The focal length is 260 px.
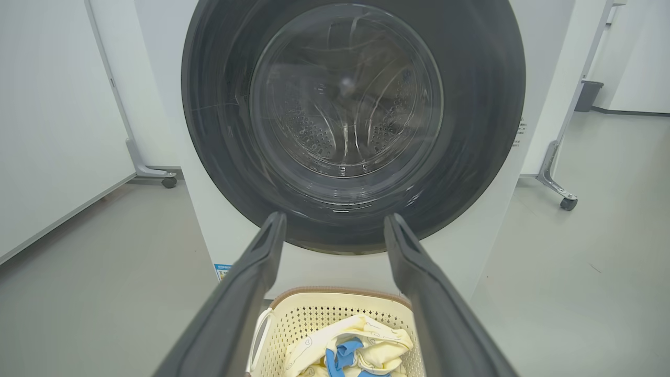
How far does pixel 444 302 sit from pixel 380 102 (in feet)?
1.232

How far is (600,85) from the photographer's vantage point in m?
2.499

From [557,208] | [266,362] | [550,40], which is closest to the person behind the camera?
[550,40]

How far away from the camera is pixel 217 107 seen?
1.260 feet

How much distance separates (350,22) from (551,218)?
1.028 meters

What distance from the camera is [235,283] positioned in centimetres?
7.3

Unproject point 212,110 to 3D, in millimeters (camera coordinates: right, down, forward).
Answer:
(-181, -106, 384)

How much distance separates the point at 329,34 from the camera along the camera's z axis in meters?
0.351

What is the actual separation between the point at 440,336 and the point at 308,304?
1.613 feet

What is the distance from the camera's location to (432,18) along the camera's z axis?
12.06 inches

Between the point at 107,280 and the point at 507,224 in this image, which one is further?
the point at 507,224

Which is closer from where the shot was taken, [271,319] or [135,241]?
[271,319]

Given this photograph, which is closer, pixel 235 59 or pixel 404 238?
pixel 404 238

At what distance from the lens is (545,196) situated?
1058mm

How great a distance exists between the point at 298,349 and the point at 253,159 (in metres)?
0.333

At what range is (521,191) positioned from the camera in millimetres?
1095

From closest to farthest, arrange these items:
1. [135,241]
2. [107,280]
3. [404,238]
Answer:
[404,238] < [107,280] < [135,241]

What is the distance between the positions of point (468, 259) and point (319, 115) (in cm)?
39.1

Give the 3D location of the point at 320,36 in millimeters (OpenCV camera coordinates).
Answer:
(-19, -200, 352)

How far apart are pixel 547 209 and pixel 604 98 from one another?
271.9 cm

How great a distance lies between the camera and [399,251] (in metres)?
0.086

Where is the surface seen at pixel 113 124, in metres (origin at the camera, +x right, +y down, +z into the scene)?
(-0.879, -0.231, 1.004)

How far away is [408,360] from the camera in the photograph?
44.2 centimetres
